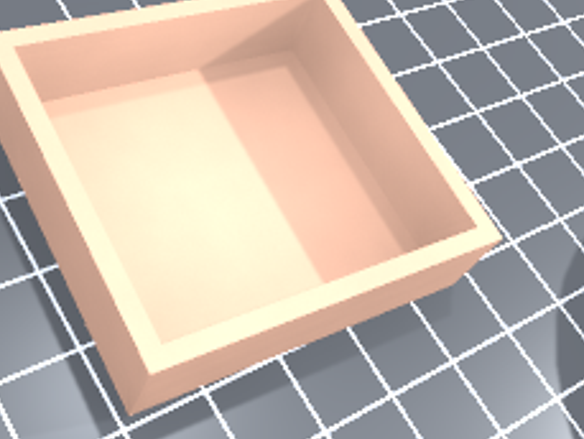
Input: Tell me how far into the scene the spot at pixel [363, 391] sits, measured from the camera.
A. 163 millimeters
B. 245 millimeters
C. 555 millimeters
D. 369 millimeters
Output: B. 245 millimeters
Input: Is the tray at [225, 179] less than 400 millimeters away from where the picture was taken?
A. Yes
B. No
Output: A. Yes
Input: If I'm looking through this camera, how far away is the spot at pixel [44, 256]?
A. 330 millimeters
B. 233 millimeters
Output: B. 233 millimeters
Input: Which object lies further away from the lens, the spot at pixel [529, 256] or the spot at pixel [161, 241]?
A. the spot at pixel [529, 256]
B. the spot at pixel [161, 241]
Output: A. the spot at pixel [529, 256]
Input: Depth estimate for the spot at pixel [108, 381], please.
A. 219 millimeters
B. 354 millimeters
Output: A. 219 millimeters
